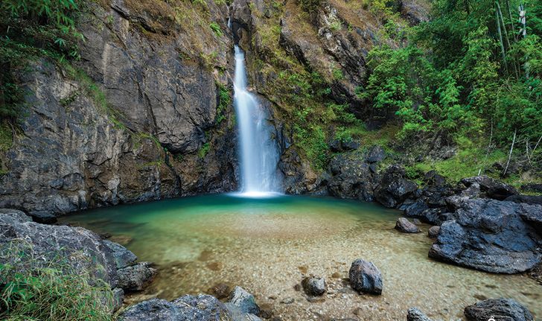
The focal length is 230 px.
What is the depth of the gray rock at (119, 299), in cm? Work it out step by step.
Edge pixels: (115, 287), (117, 310)
Physical size ≈ 33.9 cm
Size in pixels = √((117 - 115)² + (310 - 287)²) = 23 px
Distance from the camera = focal length × physical size / size in pixels = 230 × 33.9 / 23 = 339.0 cm
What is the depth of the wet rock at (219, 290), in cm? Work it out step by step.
Edge pixels: (208, 290), (231, 290)
Physical size ≈ 38.7 cm
Size in pixels = 231 - 208 = 23 px
Distance from the camera = focal length × physical size / size in pixels = 230 × 38.7 / 23 = 387.0 cm
